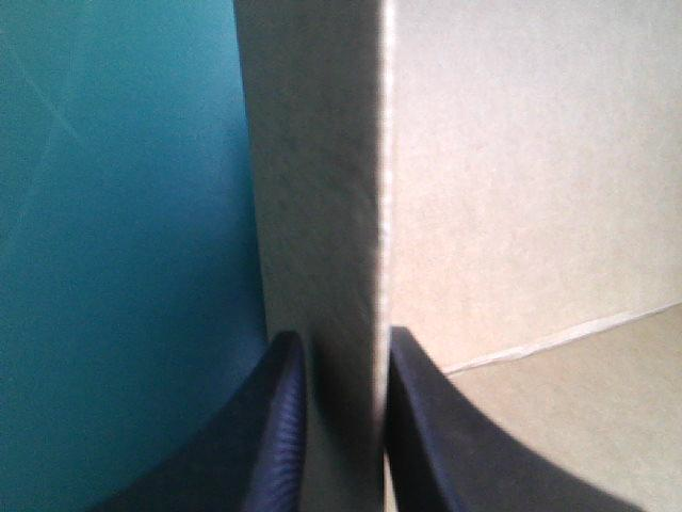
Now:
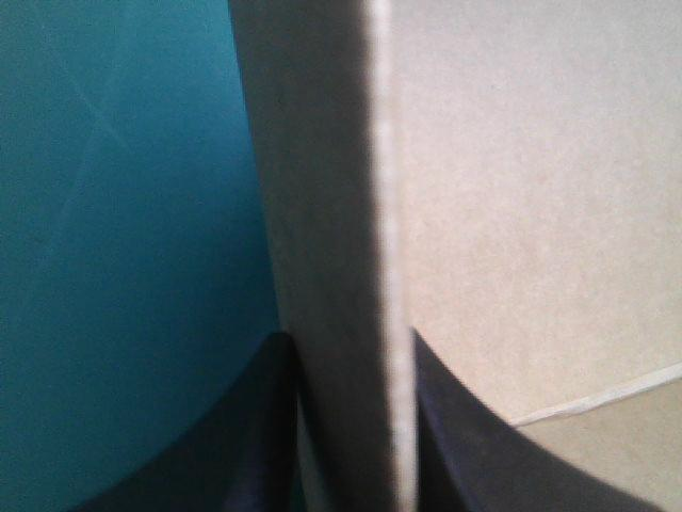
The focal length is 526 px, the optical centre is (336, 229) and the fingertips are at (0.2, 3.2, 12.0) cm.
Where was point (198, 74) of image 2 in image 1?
[167, 70]
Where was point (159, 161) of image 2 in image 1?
[123, 158]
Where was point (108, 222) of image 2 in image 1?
[70, 218]
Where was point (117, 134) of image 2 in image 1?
[77, 133]
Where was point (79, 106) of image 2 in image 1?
[36, 105]
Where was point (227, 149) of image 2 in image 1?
[202, 145]
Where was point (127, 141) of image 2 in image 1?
[88, 139]
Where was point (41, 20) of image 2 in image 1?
out of view
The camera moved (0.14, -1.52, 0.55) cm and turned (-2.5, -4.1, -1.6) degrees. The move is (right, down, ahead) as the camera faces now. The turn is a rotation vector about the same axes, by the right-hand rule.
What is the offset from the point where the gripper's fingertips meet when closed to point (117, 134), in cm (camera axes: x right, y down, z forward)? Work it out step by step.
Match in image 1: (77, 133)
Lens distortion: small
With the camera's turn undone = (77, 133) rotated by (2.5, 4.1, 1.6) degrees = (123, 106)
Shift in y = 106 - 134 = -28 px
Pixels from centre = 106 - 229 = -123 px
Depth = (focal length * move down - pixels from centre * move ahead) / shift = (526 * (-1.52) - (-123) * 0.55) / (-28) = (-799.52 - (-67.65)) / (-28) = -731.87 / (-28) = 26.1 cm
Right of the camera: about -10.7 cm
Down from the camera: about -4.7 cm
From the fingertips = (right, down, depth) - fingertips = (-10.7, -4.7, 26.1) - (0.2, 3.2, 12.0) = (-10.9, -7.9, 14.1) cm
If I closed now, would that point be between the fingertips? no
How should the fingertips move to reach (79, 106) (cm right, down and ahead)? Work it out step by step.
Match in image 1: (36, 105)
Lens distortion: small
With the camera's turn undone = (36, 105) rotated by (2.5, 4.1, 1.6) degrees = (85, 78)
Shift in y = 78 - 106 = -28 px
Pixels from centre = 78 - 229 = -151 px
Depth = (focal length * move down - pixels from centre * move ahead) / shift = (526 * (-1.52) - (-151) * 0.55) / (-28) = (-799.52 - (-83.05)) / (-28) = -716.47 / (-28) = 25.6 cm
Right of the camera = (x - centre x) * depth / focal length = (79 - 336) * 25.6 / 526 = -12.5 cm
Down from the camera = (y - centre y) * depth / focal length = (106 - 229) * 25.6 / 526 = -6.0 cm
From the fingertips = (right, down, depth) - fingertips = (-12.5, -6.0, 25.6) - (0.2, 3.2, 12.0) = (-12.7, -9.2, 13.6) cm
If I closed now, would that point be between the fingertips? no
